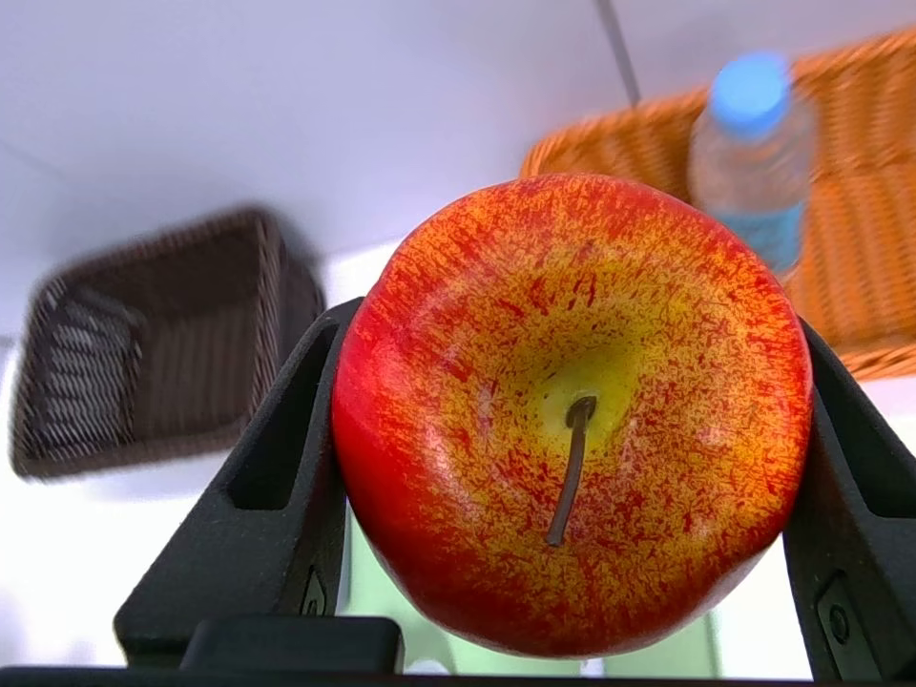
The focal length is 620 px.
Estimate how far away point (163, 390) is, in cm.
65.5
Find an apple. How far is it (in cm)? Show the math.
Location: (571, 409)
Opposite edges: (335, 385), (805, 447)
Size in the image = √((805 - 335)² + (447 - 385)²) = 474 px
Real size ≈ 7.0 cm
Depth = focal length × real size / size in the image = 620 × 7.0 / 474 = 9.2 cm
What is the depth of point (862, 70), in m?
0.37
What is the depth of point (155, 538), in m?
0.59
